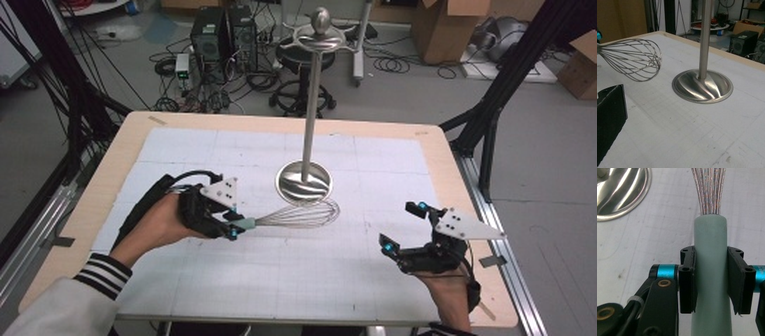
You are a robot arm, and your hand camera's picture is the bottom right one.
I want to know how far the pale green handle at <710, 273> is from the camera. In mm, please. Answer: 89 millimetres.
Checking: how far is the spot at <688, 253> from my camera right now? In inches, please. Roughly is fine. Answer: 4 inches.
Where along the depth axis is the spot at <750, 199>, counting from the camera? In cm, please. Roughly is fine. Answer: 22 centimetres.
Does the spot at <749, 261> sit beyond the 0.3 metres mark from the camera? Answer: No.
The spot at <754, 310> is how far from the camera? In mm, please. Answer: 180 millimetres.
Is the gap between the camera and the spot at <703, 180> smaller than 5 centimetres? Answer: No.
